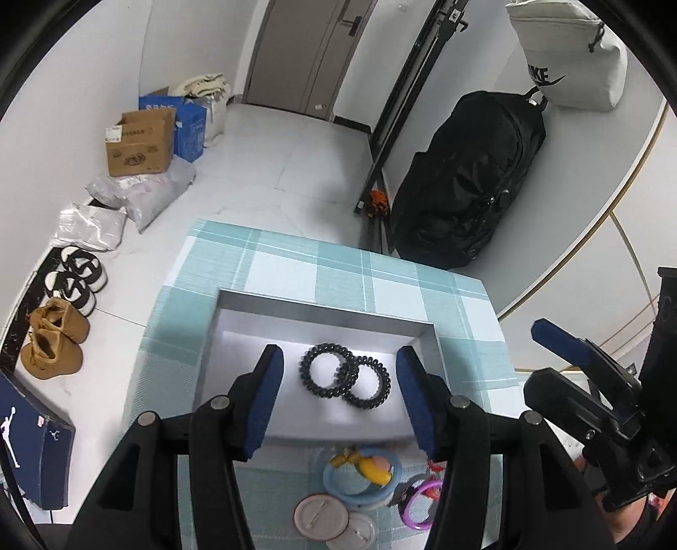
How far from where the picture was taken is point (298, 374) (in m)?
0.214

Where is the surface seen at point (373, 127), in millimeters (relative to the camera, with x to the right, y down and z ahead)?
(330, -1485, 2057)

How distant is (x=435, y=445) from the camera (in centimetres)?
6.2

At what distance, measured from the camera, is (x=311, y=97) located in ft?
6.078

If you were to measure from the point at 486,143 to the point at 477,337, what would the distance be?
32.8 centimetres

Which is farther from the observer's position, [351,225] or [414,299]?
[351,225]

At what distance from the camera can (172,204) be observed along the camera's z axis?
0.844 metres

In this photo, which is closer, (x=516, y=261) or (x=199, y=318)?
(x=199, y=318)

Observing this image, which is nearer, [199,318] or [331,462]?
[331,462]

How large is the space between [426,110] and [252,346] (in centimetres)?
117.8

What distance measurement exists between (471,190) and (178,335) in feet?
1.591

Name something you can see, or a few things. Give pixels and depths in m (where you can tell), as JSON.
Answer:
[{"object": "purple bangle", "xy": [417, 509]}, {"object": "teal-and-white checked cloth", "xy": [295, 262], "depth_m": 0.296}, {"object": "shallow grey box", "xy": [236, 338], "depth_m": 0.214}, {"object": "pale tiled floor", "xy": [295, 169], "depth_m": 1.277}, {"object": "blue ring-shaped trinket", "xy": [359, 477]}]

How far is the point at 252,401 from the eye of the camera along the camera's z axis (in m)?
0.078

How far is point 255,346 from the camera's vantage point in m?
0.216

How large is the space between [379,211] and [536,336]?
3.320 feet

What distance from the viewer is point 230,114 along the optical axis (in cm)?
158.2

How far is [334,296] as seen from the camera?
0.933 feet

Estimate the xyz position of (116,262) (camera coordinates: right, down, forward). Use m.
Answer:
(-0.724, -0.083, 0.618)
